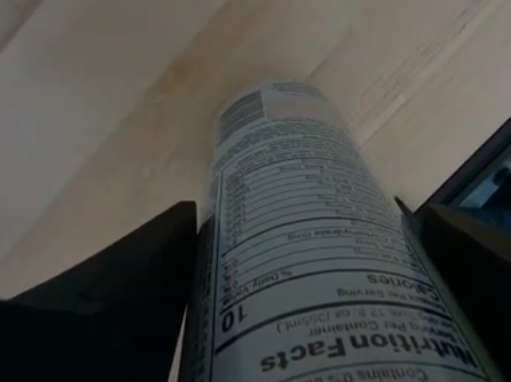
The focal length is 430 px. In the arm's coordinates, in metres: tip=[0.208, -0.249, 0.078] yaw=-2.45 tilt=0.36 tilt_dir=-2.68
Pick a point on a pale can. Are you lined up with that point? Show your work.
Pale can: pixel (297, 194)
Spot straight below the gripper: (234, 116)
Gap right in the image ≈ -0.009 m (as if seen from straight overhead; perspective puts the point's pixel right of the landing spot)
Gap up in the image ≈ 0.015 m (as if seen from straight overhead; perspective puts the point's pixel below the landing spot)
Image right, in the arm's axes = (cos(yaw), sin(yaw)) = (cos(-2.45), sin(-2.45)) = (-0.770, -0.638)
Image up, in the arm's axes = (-sin(yaw), cos(yaw)) = (0.638, -0.770)
Move = gap right × image right + gap up × image up = -0.009 × (-0.770, -0.638) + 0.015 × (0.638, -0.770) = (0.017, -0.006) m
Goal = tip + move = (0.208, -0.249) + (0.017, -0.006) = (0.225, -0.255) m
Distance to move = √(0.017² + (-0.006)²) = 0.018 m
Lined up (within 0.02 m)? 0.018 < 0.02, so yes
